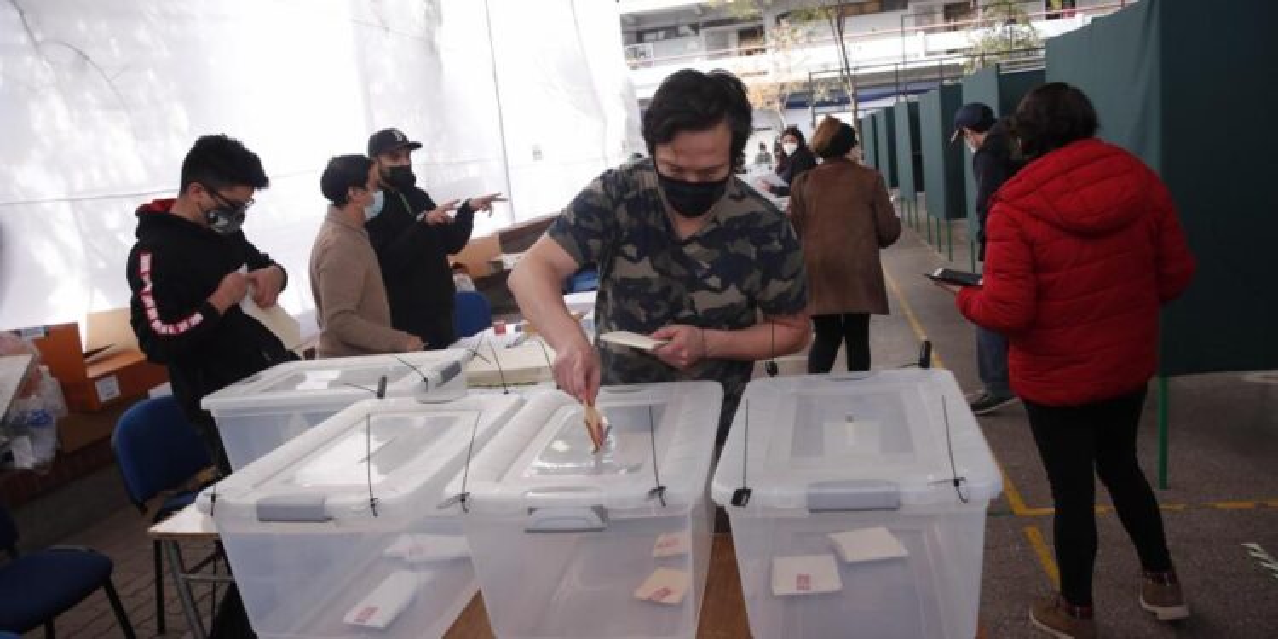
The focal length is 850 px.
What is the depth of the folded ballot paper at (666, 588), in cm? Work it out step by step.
Endpoints: (637, 588), (690, 588)
Actual size ≈ 8.2 cm
Size in pixels = 690 - 637 = 53 px
Depth = focal length * actual size / size in pixels = 850 * 8.2 / 53 = 131.5 cm
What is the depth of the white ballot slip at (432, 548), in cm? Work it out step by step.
Endpoints: (384, 550), (470, 550)
Actual size ≈ 14.7 cm
Size in pixels = 470 - 384 = 86 px
Depth = focal length * actual size / size in pixels = 850 * 14.7 / 86 = 145.3 cm
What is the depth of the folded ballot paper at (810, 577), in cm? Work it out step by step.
Endpoints: (770, 577), (839, 573)
Actual size ≈ 10.2 cm
Size in pixels = sqrt((839 - 770)^2 + (577 - 573)^2) = 69 px
Depth = focal length * actual size / size in pixels = 850 * 10.2 / 69 = 125.7 cm
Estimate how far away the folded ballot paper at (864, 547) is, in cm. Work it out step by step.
Endpoints: (835, 549), (901, 541)
Actual size ≈ 9.6 cm
Size in pixels = sqrt((901 - 835)^2 + (549 - 541)^2) = 66 px
Depth = focal length * actual size / size in pixels = 850 * 9.6 / 66 = 123.6 cm
